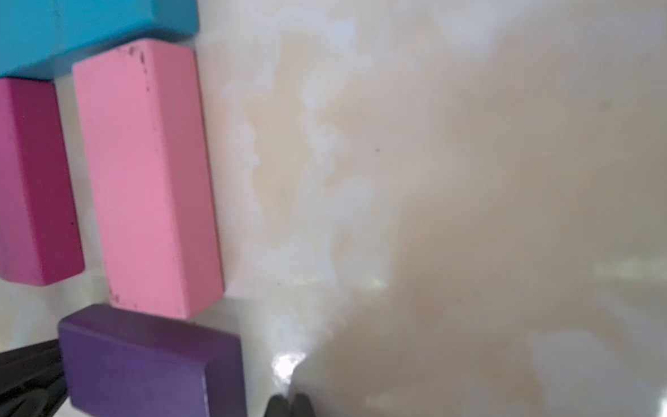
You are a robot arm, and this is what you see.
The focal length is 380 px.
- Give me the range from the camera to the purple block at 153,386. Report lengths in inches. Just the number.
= 3.6
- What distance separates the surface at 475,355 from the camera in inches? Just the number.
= 3.1
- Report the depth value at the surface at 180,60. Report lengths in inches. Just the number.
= 3.3
